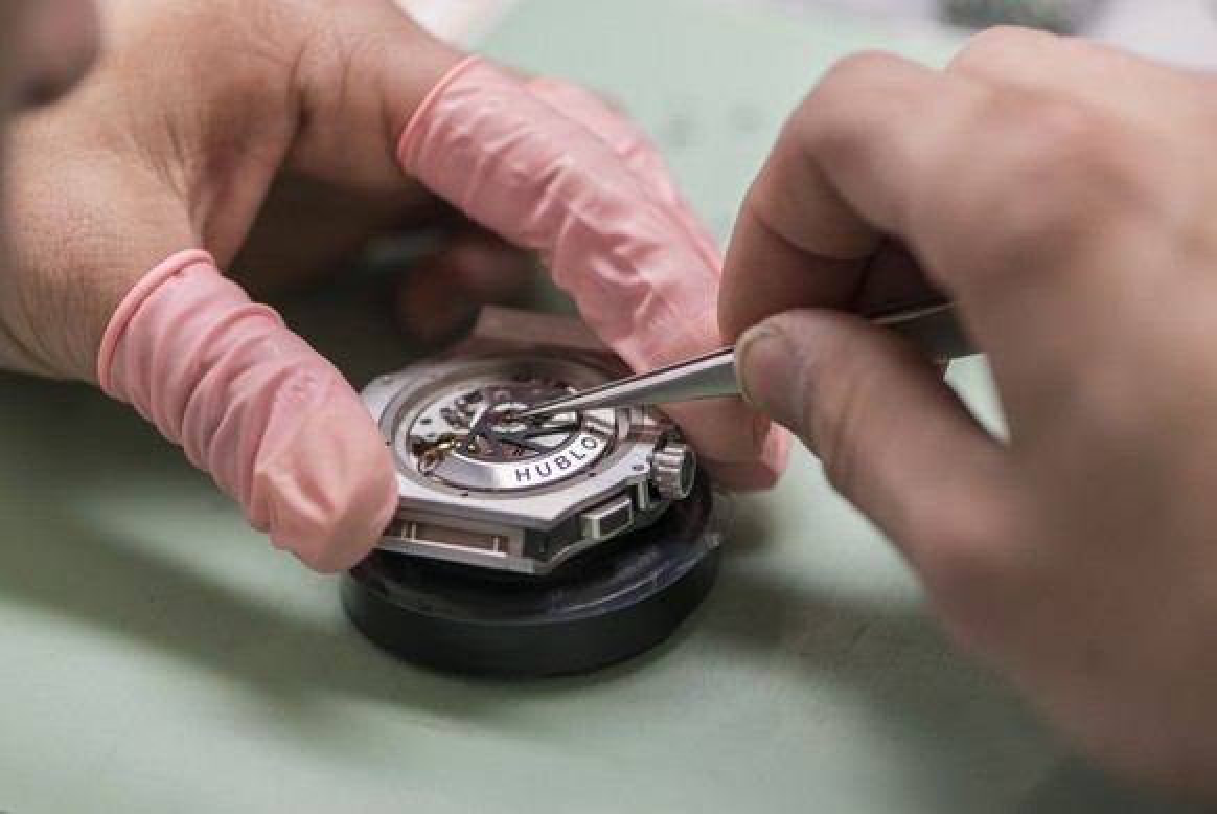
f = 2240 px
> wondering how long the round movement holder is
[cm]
I make the round movement holder about 5.1 cm.
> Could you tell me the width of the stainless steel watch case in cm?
It measures about 4.5 cm.
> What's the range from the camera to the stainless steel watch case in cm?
32.5 cm or so.
